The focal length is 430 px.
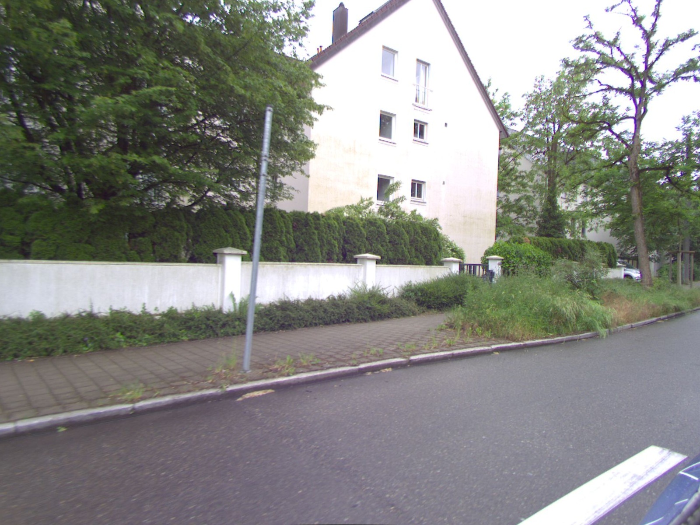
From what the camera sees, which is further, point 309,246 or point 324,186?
point 324,186

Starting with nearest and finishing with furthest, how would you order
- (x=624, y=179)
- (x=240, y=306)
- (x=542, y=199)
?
(x=240, y=306)
(x=624, y=179)
(x=542, y=199)

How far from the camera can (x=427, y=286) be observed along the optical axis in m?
11.8

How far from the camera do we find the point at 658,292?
14.3 m

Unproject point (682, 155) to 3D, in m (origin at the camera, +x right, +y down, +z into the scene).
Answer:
(11.40, -3.53, 15.00)

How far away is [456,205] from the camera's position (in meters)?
21.4

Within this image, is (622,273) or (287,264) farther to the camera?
(622,273)

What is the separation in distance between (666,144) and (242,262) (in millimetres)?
16076

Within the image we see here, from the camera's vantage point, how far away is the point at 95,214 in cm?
706

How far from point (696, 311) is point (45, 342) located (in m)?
17.5

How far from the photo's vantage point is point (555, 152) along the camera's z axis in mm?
27020

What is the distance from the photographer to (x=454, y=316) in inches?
351

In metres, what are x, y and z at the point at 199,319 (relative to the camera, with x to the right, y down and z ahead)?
(-2.59, 0.94, 7.46)

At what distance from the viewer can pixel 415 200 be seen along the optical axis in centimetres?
1972

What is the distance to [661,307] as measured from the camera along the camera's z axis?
471 inches

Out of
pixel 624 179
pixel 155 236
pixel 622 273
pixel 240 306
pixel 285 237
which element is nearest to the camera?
pixel 155 236

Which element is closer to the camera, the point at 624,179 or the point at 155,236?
the point at 155,236

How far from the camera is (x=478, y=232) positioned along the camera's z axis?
2237 cm

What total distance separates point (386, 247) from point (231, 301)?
5.04 m

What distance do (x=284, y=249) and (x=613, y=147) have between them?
14.1m

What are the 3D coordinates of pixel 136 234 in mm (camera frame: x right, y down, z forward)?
(-3862, -489, 7797)

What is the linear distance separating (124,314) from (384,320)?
206 inches

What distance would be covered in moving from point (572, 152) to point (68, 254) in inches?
1093
